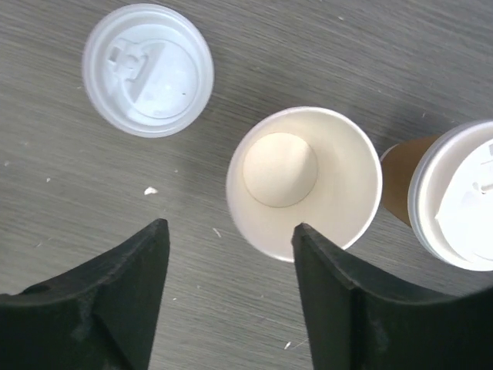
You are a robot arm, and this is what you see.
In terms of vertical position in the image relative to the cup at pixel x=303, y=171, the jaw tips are further down.
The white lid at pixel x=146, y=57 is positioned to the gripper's left.
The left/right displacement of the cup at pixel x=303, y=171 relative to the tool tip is 2 in right.
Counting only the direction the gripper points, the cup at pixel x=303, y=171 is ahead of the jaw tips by 4 in.
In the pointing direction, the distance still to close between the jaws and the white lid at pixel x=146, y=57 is 6 in.
